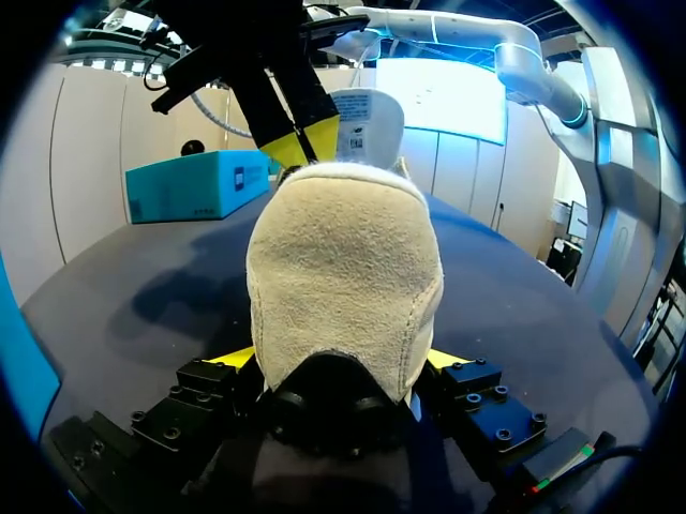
In the comparison between the point at 205,139 and the point at 388,215, the closer to the camera is the point at 388,215.
Between the point at 464,227 and the point at 479,99, the one closer to the camera is the point at 464,227.
The range from the camera to the point at 509,303 is two hundred five millimetres.
The point at 325,74 appears at a camera distance of one thousand seven hundred fifty-four millimetres.
The estimated depth of the point at 396,93 from the camera is one thousand three hundred eighty millimetres.
The distance of the point at 205,139 from the point at 509,303 is about three thousand millimetres.
The straight-line distance between the point at 396,93 and the point at 479,99 is six hundred sixty-one millimetres.
